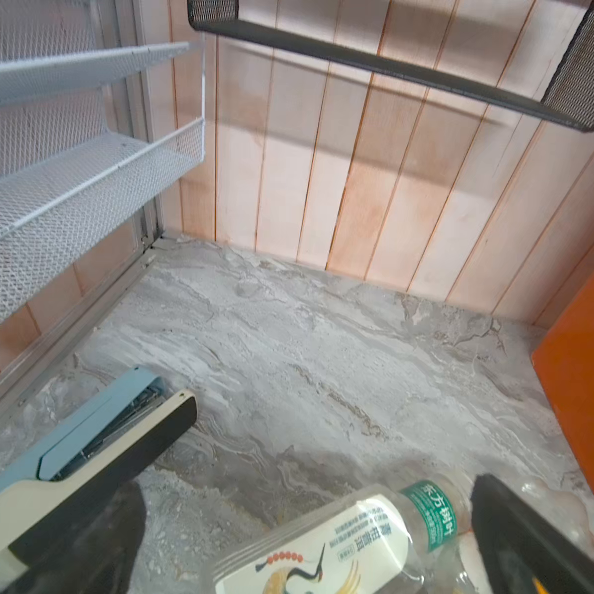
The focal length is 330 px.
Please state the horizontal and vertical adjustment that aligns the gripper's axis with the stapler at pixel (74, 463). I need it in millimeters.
Go 162 millimeters to the left and 109 millimeters down.

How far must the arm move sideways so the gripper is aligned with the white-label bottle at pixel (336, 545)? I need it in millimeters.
Should be 19 millimeters to the right.

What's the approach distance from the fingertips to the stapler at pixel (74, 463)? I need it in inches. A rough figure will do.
Approx. 4 inches.

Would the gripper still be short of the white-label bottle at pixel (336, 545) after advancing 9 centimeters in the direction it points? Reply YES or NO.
NO

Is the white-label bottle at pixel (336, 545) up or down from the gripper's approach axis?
The gripper should go down.

